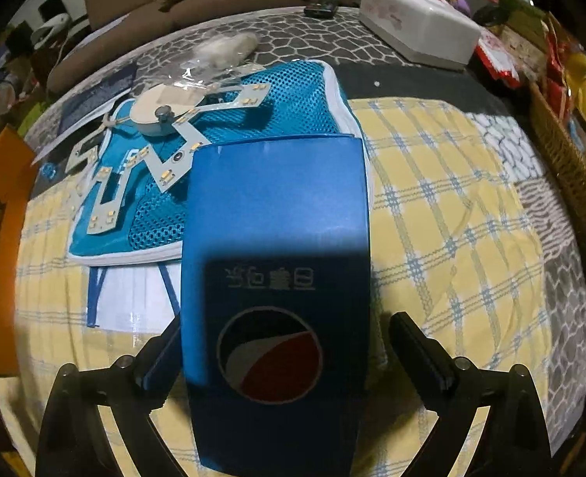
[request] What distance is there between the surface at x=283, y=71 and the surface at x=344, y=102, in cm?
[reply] 5.9 centimetres.
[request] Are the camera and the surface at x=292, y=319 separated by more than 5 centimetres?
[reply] Yes.
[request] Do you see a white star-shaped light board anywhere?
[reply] Yes.
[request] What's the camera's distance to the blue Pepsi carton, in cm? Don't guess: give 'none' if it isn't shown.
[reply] 8.3 centimetres.
